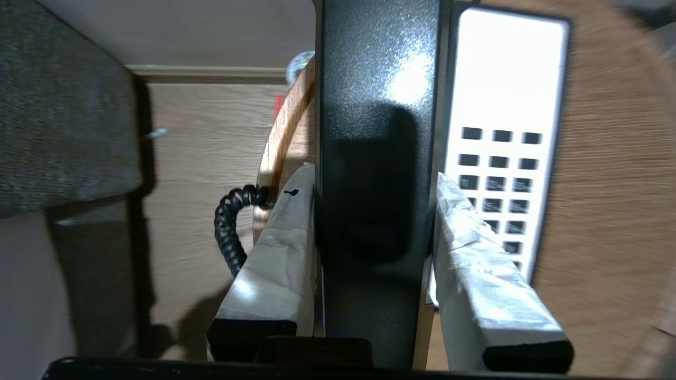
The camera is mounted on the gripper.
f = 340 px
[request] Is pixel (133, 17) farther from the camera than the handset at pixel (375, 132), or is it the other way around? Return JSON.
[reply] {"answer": "pixel (133, 17)"}
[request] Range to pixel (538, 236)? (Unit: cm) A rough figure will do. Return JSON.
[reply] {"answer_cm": 24}
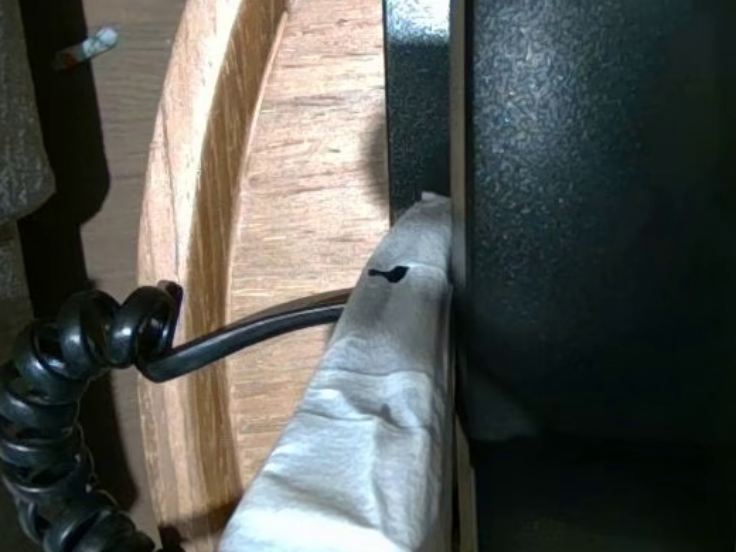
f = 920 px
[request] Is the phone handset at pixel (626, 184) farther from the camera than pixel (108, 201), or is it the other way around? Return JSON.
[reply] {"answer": "pixel (108, 201)"}
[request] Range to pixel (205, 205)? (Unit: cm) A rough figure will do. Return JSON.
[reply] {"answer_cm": 19}
